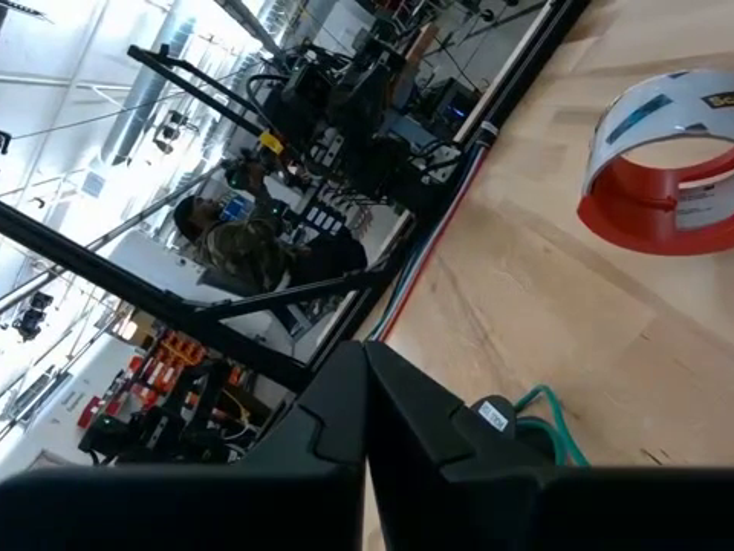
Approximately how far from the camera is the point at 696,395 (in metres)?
0.252

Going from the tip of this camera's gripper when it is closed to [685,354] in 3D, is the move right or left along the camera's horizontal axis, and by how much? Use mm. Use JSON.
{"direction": "right", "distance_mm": 163}

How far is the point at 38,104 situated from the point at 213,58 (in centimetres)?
165.1

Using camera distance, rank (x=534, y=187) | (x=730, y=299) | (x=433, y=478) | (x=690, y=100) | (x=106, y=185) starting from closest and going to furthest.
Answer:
(x=433, y=478) → (x=690, y=100) → (x=730, y=299) → (x=534, y=187) → (x=106, y=185)

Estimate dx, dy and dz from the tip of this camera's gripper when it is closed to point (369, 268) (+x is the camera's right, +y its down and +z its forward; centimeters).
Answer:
(0.2, -2.9, 67.8)

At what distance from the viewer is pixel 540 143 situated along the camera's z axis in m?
0.568

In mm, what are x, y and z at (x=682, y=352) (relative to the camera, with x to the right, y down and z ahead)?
(163, 40, 270)

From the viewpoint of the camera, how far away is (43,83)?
11.613ft

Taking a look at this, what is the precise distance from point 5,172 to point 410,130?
129.66 inches

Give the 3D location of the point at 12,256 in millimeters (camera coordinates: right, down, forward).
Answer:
(-2854, -154, 3685)

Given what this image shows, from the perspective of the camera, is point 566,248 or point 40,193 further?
point 40,193

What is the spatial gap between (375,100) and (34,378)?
5.018 meters

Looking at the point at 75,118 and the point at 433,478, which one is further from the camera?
the point at 75,118

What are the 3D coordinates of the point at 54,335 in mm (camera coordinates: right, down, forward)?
(-2971, 576, 4393)

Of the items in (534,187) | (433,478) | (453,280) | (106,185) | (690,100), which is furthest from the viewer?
(106,185)

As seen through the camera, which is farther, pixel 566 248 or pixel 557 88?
pixel 557 88

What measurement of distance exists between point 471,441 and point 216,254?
2696 mm

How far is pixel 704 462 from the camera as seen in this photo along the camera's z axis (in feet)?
0.759

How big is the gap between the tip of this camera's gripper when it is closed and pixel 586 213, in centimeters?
21.5

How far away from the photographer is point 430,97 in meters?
2.589

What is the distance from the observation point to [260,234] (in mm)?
2670

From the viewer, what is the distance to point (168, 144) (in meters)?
4.704

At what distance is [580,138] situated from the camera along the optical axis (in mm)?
493

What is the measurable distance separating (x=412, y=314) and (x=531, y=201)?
207 millimetres

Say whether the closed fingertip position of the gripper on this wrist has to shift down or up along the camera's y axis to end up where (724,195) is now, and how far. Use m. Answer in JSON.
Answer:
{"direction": "up", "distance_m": 0.061}

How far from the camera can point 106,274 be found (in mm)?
721

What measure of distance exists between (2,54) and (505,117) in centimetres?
375.1
